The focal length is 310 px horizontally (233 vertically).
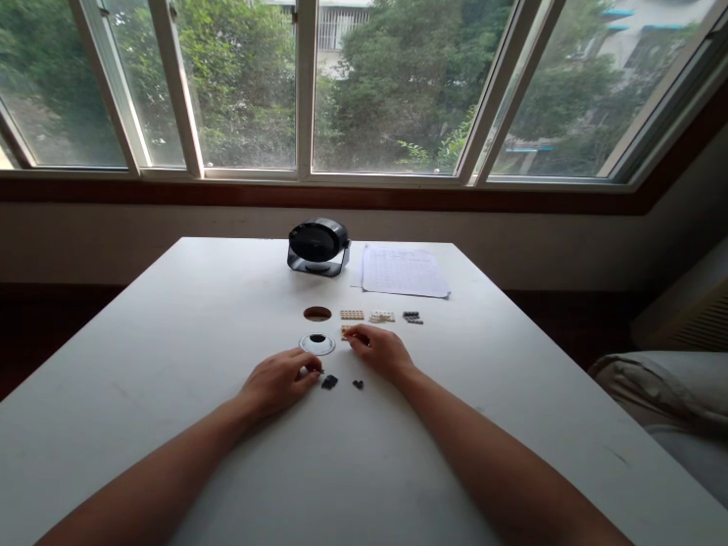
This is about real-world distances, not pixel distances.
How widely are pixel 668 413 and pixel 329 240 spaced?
1129 millimetres

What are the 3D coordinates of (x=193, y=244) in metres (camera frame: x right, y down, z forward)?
(-0.561, -0.126, 0.923)

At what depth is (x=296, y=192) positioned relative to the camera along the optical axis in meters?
1.43

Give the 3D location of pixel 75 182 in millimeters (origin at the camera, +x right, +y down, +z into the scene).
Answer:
(-1321, -551, 1182)

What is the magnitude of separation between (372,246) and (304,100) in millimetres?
767

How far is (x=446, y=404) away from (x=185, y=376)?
39.8cm

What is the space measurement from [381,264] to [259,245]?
40.3 centimetres

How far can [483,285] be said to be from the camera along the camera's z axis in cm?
83.7

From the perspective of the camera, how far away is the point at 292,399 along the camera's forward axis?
436mm

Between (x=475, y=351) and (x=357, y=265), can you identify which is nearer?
(x=475, y=351)

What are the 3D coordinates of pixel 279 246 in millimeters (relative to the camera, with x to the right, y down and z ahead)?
(-272, -114, 944)

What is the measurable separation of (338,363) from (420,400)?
151mm

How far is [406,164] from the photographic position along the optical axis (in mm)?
7364

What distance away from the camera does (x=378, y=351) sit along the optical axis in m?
0.50

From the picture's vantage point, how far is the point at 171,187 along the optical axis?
125.2 cm

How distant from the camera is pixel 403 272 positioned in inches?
33.91

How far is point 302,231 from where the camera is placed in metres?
0.74

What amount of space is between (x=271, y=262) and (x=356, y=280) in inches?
10.25

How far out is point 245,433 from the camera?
378mm
